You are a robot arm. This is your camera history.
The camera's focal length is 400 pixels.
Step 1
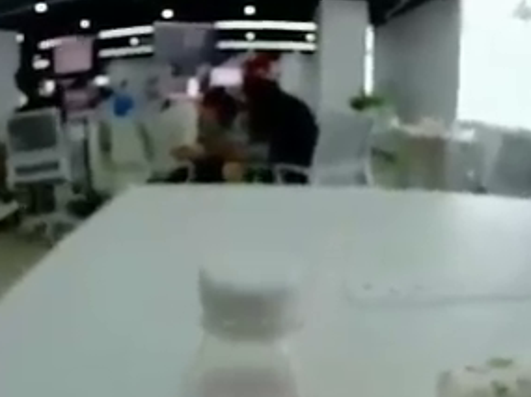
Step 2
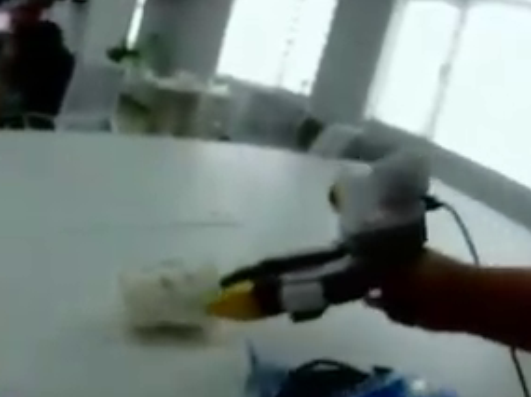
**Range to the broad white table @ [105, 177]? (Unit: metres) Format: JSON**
{"result_m": 0.70}

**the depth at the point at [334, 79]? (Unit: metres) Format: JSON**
{"result_m": 3.27}

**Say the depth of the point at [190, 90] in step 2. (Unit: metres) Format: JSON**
{"result_m": 3.32}

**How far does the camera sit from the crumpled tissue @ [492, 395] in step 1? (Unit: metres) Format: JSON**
{"result_m": 0.22}

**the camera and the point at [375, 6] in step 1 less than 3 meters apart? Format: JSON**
{"result": false}

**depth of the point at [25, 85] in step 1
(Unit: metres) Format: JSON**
{"result_m": 2.56}

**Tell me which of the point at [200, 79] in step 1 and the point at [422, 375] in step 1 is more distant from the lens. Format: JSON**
{"result": "point at [200, 79] in step 1"}

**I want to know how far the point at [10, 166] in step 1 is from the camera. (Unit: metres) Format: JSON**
{"result_m": 2.40}

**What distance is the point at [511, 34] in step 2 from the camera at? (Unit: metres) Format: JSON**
{"result_m": 2.11}

